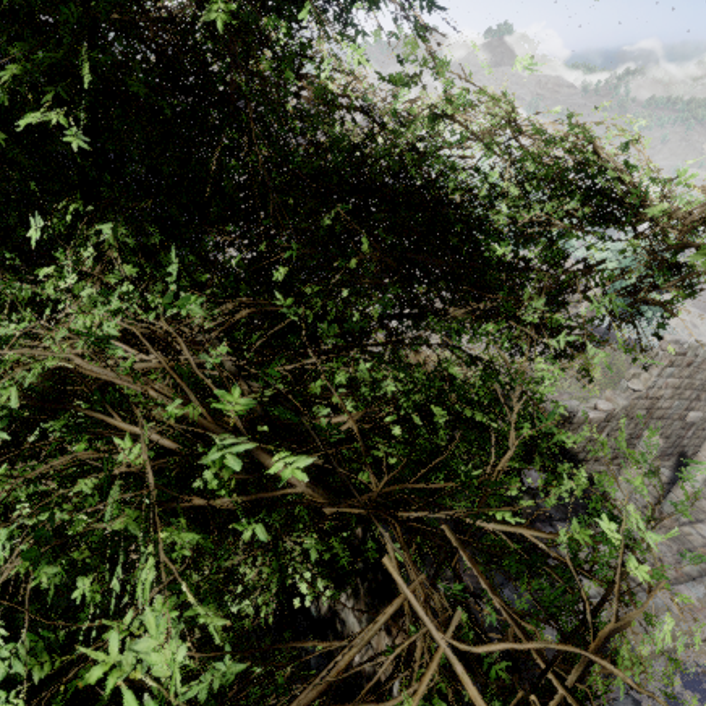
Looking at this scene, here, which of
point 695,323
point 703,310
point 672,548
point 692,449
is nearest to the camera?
point 672,548

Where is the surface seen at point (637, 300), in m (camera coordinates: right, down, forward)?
(1.69, -0.32, 3.05)

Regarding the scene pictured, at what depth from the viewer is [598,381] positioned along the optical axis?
30.4 m

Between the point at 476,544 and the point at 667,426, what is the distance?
795 inches

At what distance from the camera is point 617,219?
401 centimetres

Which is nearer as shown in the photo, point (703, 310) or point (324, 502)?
point (324, 502)

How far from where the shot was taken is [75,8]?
2025mm

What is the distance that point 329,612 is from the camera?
655 cm

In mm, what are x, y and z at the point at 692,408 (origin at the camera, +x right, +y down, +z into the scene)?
(12210, 1958, 18585)

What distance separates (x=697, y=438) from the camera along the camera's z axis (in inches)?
783

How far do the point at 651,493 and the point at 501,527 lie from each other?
1897 cm

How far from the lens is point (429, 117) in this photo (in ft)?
13.7

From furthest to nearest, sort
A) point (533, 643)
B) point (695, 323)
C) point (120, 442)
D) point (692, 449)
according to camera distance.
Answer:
point (695, 323), point (692, 449), point (120, 442), point (533, 643)

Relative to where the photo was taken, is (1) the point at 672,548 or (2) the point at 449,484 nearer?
(2) the point at 449,484

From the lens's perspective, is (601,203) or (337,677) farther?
(601,203)

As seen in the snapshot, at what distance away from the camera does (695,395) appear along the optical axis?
18.2 m

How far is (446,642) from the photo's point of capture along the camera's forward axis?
3.69ft

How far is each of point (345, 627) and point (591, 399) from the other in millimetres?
25485

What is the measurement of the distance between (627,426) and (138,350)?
18157 mm

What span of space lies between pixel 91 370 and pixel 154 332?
1.58 metres

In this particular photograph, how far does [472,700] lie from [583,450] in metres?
17.8

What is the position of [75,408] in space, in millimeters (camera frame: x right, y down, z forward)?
(-852, 166, 1607)

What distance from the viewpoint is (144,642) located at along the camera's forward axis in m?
0.93
